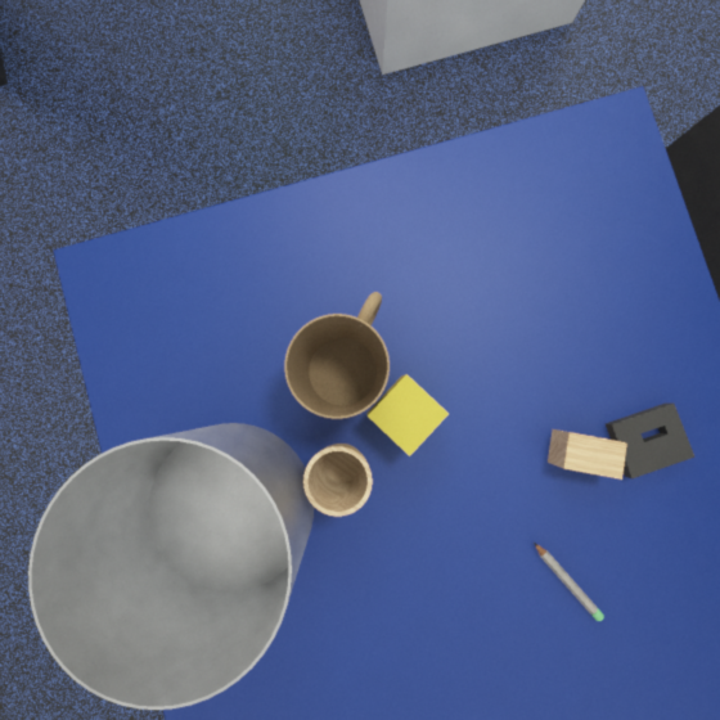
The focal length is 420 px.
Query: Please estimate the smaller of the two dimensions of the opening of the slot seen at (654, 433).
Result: About 0.8 cm.
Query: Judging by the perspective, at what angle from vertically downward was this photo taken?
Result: About 4°.
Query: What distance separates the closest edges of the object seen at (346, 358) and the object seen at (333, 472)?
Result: About 2.2 cm.
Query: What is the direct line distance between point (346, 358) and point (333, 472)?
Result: About 10.5 cm.
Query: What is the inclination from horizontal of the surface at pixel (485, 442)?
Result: About 0°.
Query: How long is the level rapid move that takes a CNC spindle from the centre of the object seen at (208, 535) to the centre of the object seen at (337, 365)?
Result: About 16.1 cm.
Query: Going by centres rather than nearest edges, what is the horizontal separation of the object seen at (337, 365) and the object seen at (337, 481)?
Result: About 8.5 cm.
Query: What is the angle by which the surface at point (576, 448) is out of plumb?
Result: About 90°.
